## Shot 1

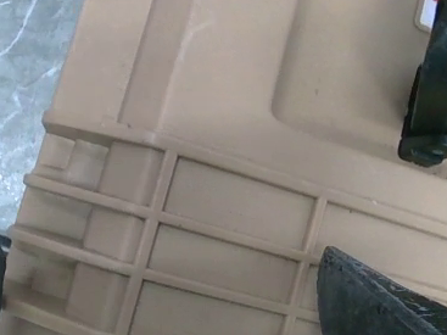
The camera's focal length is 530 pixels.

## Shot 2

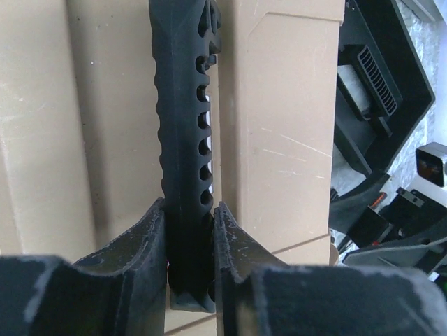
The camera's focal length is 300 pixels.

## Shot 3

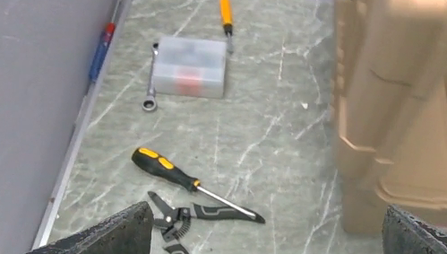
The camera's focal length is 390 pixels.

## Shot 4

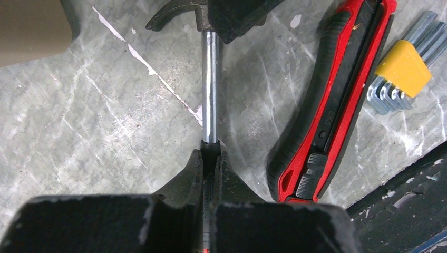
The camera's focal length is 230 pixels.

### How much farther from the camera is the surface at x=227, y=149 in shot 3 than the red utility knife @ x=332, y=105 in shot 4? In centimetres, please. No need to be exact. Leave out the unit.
45

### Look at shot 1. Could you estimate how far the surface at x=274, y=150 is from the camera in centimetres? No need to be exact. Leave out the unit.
16

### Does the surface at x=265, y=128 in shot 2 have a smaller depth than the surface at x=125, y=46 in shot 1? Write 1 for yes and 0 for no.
0

